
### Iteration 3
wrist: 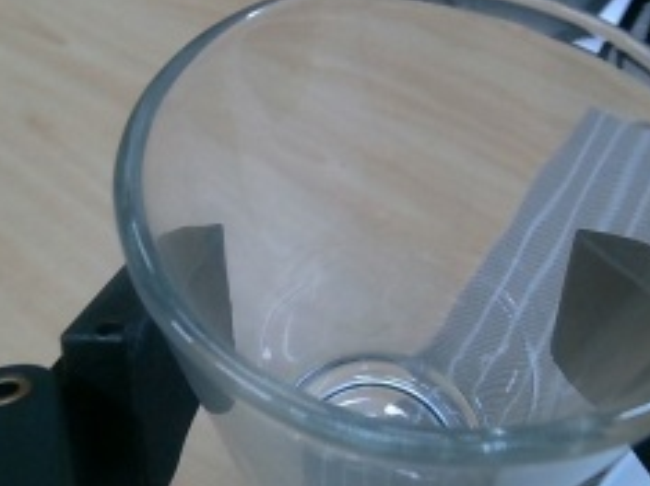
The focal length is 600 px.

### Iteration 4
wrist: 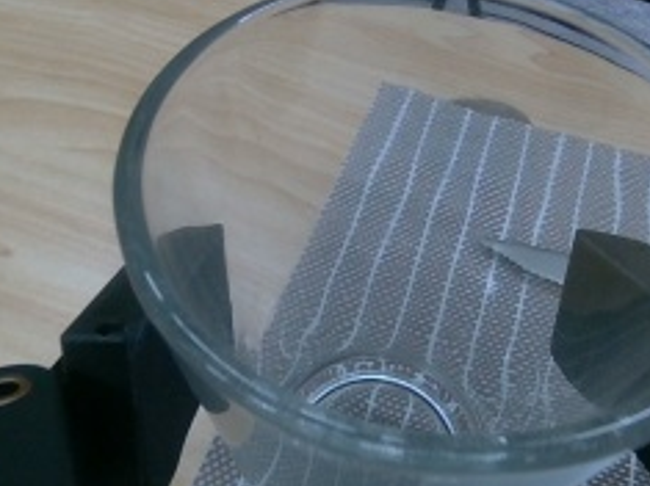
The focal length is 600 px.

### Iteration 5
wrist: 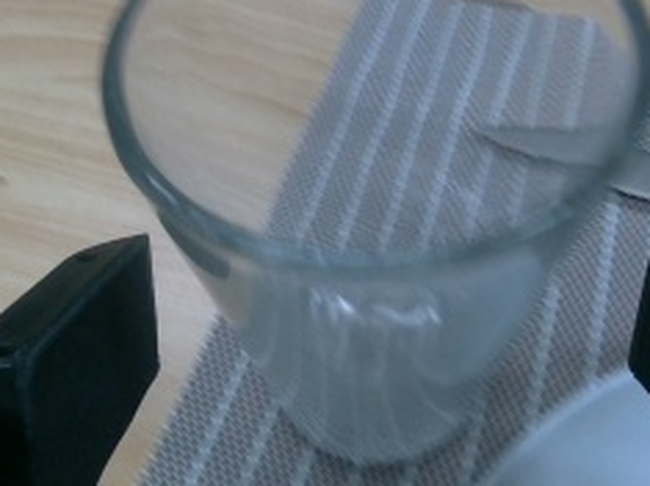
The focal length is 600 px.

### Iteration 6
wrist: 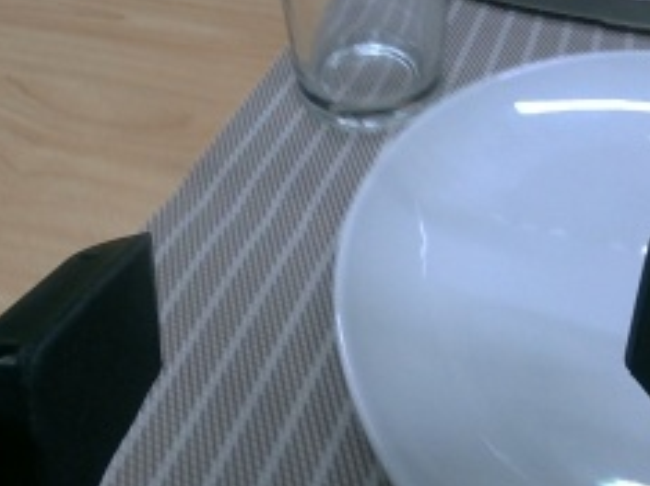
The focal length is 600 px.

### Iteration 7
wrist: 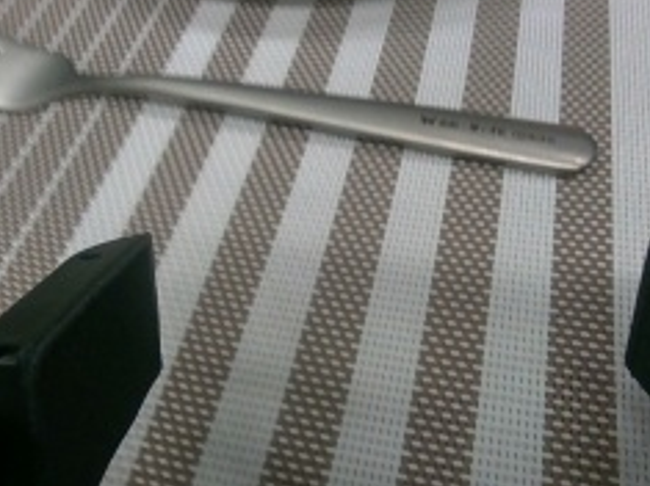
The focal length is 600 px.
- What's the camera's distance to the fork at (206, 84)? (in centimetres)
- 15.1 centimeters
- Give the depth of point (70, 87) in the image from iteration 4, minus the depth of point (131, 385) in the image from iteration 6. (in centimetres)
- 16.1 centimeters
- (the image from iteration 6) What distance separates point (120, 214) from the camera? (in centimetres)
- 21.4 centimeters
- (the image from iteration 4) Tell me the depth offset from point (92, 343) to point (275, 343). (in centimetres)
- 8.5 centimeters
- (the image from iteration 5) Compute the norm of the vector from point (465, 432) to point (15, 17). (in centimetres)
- 23.6 centimeters
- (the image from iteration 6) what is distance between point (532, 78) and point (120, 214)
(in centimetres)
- 15.5 centimeters
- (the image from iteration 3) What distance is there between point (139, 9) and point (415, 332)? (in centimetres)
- 29.8 centimeters
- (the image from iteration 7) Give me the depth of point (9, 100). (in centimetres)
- 15.8 centimeters
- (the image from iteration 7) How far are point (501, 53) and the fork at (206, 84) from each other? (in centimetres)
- 7.5 centimeters
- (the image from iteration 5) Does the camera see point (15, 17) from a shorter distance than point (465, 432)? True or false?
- false
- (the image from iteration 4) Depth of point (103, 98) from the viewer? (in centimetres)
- 24.3 centimeters
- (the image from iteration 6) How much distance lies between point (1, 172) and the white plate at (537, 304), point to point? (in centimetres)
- 20.2 centimeters
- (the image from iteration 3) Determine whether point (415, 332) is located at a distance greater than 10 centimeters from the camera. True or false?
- true
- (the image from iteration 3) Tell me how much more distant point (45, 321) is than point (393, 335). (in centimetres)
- 7.6 centimeters
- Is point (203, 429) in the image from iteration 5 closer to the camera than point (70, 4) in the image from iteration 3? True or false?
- true
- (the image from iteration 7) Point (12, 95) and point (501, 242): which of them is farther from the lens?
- point (12, 95)
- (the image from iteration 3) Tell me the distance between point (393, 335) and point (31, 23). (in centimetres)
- 31.2 centimeters
